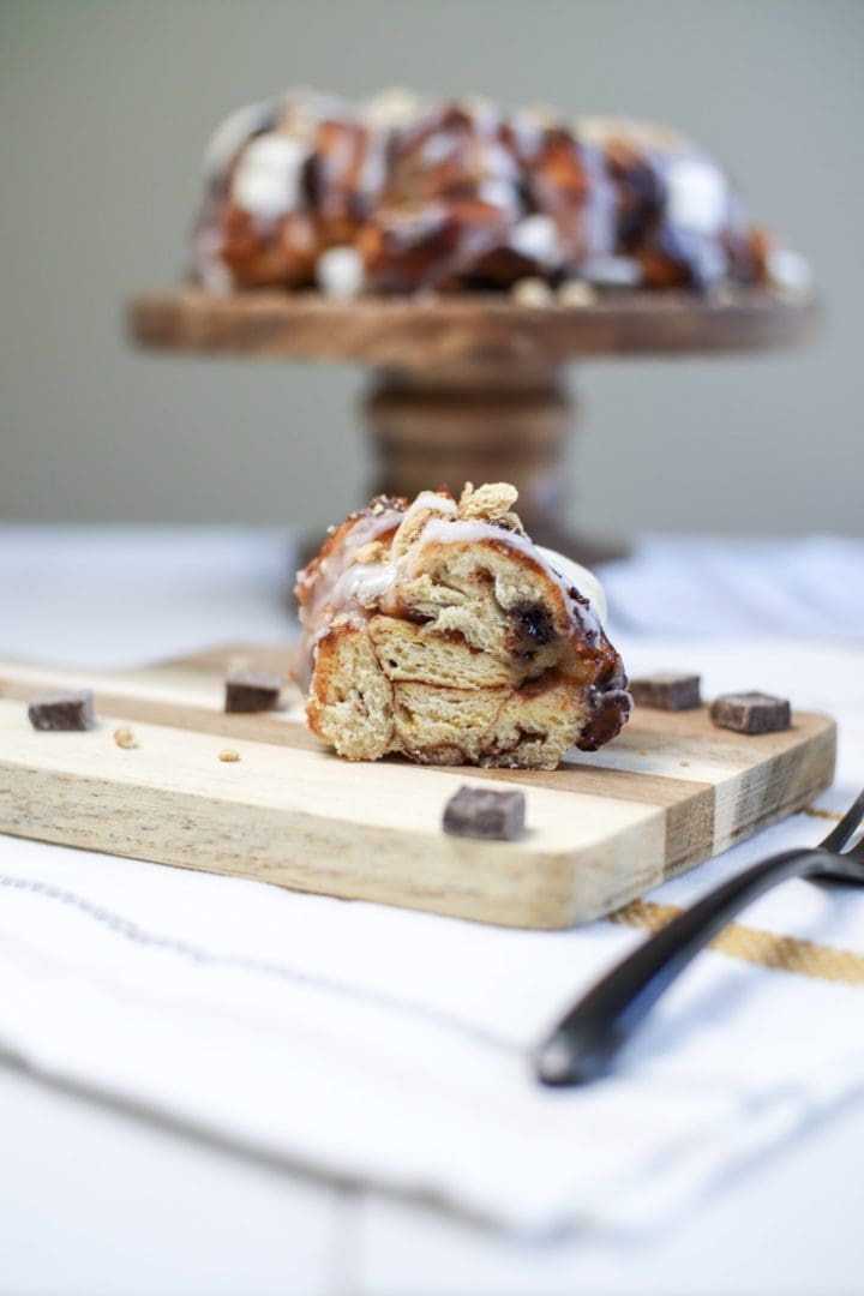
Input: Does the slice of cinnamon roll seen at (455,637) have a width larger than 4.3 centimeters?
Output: Yes
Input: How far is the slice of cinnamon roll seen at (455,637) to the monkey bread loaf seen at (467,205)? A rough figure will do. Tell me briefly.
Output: Just about 41 centimeters.
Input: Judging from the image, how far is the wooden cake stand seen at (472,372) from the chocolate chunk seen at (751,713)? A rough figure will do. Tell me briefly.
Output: Around 42 centimeters.
